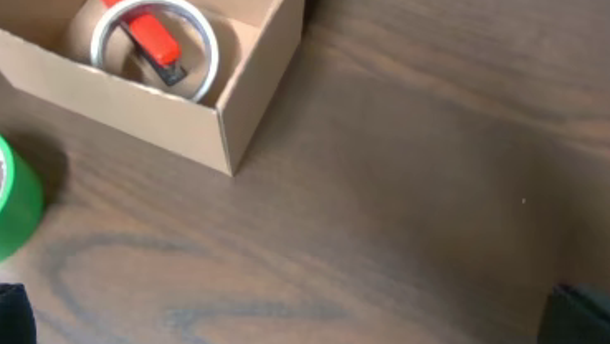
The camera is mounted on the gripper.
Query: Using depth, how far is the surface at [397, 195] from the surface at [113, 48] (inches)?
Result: 10.0 inches
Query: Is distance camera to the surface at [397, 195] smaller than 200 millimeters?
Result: nope
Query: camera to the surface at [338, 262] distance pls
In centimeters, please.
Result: 37.3 centimeters
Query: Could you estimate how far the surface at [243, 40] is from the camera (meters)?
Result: 0.439 meters
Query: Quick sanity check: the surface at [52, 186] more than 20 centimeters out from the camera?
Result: yep
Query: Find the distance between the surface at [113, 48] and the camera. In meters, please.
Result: 0.424 meters
